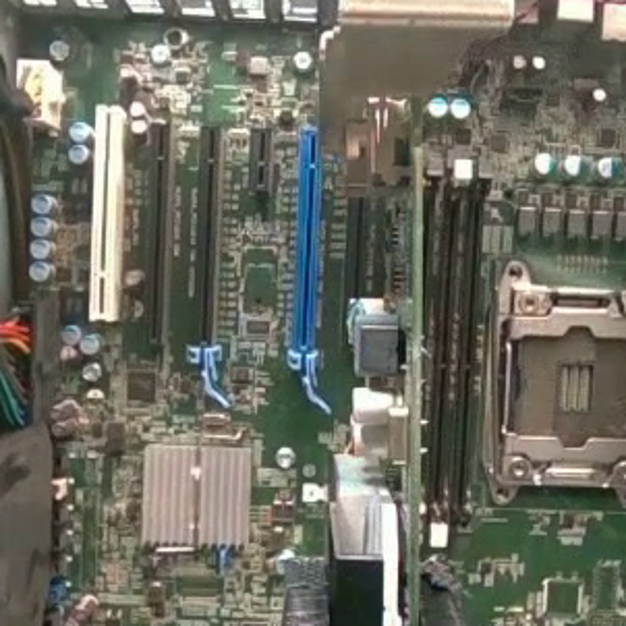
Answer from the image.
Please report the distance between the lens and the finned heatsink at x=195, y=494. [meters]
0.339
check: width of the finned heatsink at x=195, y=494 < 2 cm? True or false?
false
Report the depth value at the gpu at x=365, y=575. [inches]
4.8
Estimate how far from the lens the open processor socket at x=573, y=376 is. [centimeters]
34.5
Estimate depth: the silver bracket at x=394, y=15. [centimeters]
11.0
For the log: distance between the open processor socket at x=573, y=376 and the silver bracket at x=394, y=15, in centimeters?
26.0
